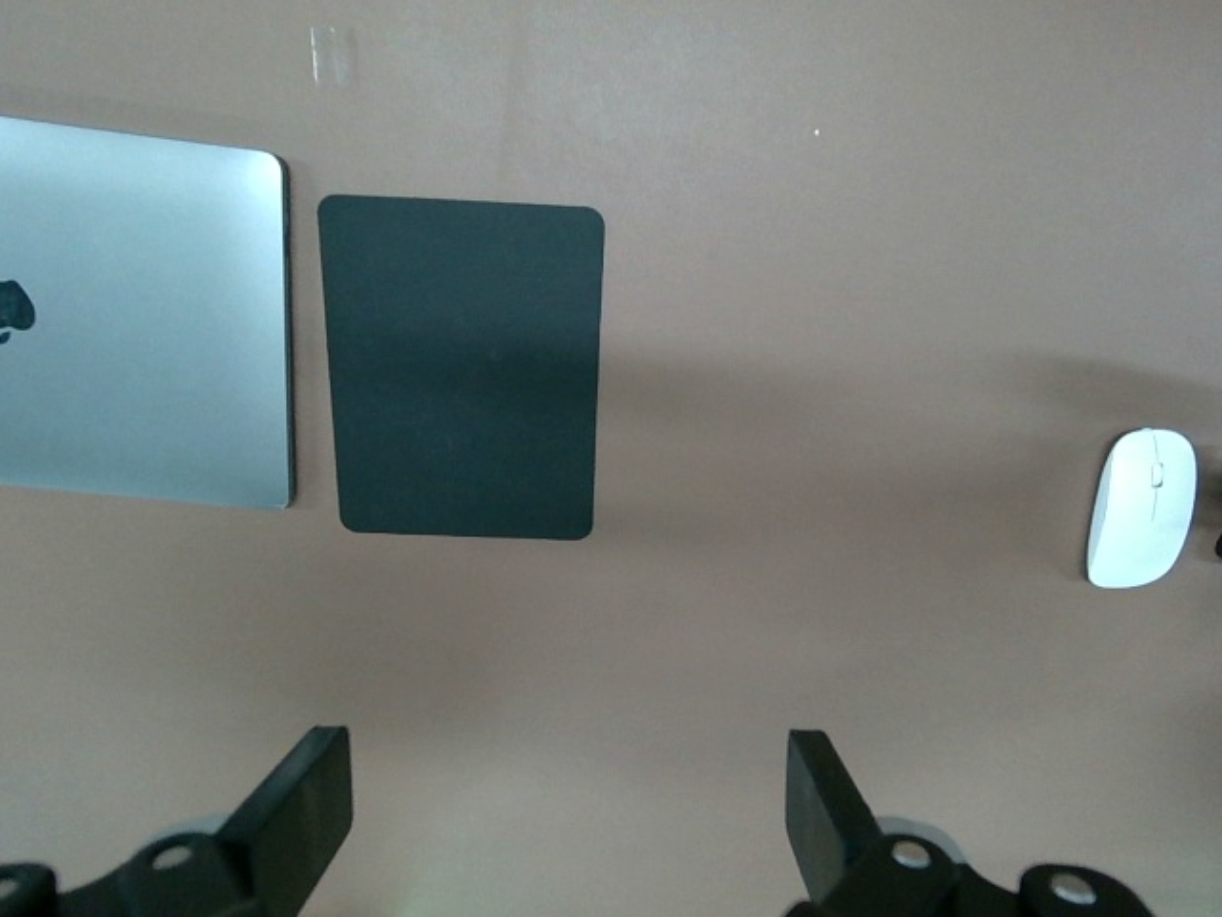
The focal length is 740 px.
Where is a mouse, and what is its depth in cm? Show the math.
Position in the image: (1148, 482)
Opposite edges: (1128, 586), (1159, 431)
Size in pixels = √((1159 - 1128)² + (586 - 431)²) = 158 px
True size ≈ 10.8 cm
Depth = focal length · true size / size in pixels = 740 · 10.8 / 158 = 50.6 cm
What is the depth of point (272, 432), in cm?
44.9
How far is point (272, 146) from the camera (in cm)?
40.8
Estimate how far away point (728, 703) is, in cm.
53.2
